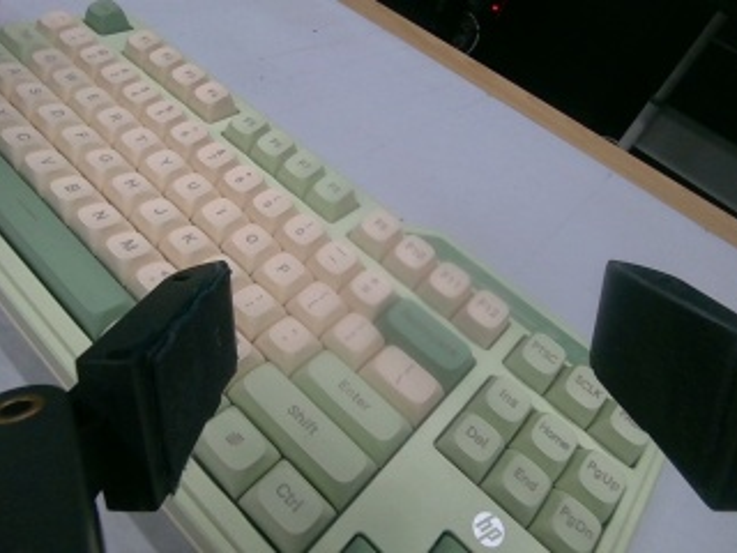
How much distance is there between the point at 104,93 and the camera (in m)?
0.238

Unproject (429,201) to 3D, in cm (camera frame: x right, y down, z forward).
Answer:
(3.7, -4.5, 30.1)

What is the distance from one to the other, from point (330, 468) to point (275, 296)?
0.069 m

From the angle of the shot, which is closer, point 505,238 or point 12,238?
point 12,238

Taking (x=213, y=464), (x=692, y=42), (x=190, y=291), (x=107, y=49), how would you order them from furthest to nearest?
(x=692, y=42), (x=107, y=49), (x=213, y=464), (x=190, y=291)

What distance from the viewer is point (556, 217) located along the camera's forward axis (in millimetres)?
325

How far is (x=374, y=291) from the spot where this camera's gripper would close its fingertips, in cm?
8.1

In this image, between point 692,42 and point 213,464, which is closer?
point 213,464

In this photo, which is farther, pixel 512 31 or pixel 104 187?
pixel 512 31

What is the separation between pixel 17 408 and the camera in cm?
6.5

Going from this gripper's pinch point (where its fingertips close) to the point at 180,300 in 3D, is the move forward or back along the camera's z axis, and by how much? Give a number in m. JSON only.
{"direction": "back", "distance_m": 0.031}

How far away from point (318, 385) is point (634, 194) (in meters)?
0.315

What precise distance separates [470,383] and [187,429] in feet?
0.415

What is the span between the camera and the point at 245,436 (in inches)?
5.87

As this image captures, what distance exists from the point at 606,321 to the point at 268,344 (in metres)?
0.113

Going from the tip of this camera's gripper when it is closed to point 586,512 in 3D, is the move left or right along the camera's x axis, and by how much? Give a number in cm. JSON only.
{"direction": "right", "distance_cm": 5.8}

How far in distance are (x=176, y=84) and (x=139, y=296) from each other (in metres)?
0.130

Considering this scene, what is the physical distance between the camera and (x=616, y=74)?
149.8cm

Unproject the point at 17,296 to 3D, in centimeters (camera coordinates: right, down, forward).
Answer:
(-12.0, 0.7, 17.1)

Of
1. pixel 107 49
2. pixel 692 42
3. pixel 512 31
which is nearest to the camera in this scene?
pixel 107 49

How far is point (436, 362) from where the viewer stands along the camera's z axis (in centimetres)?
17.9

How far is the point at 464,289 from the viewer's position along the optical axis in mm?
200

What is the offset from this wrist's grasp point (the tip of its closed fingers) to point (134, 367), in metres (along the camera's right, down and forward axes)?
(-0.040, 0.005, -0.048)

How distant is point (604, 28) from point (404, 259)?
1635 millimetres

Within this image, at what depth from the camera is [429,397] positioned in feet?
0.559

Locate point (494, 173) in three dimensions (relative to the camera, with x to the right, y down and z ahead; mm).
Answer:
(86, -70, 341)

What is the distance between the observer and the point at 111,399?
0.065m
